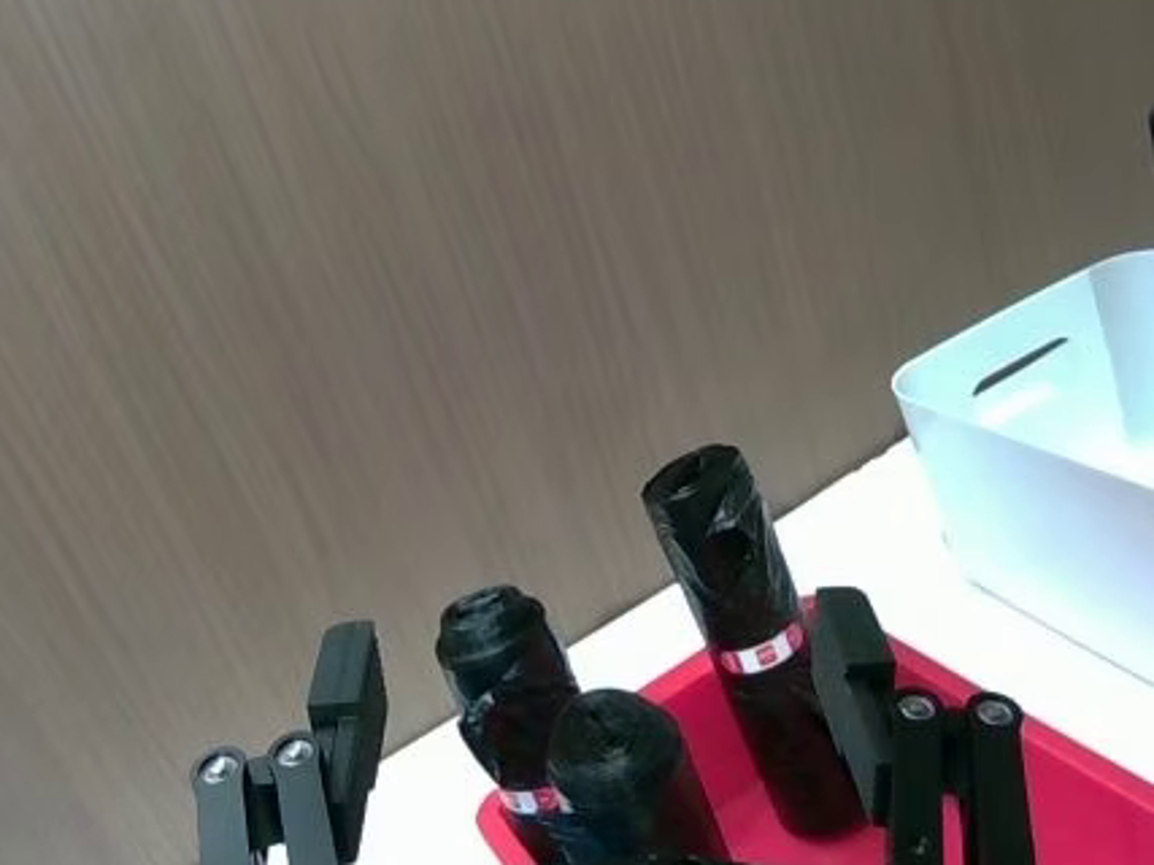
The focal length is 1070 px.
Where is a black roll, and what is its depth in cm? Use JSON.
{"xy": [701, 501], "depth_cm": 40.0}
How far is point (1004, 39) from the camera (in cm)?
70.9
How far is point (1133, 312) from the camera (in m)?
0.60
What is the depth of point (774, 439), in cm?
66.9
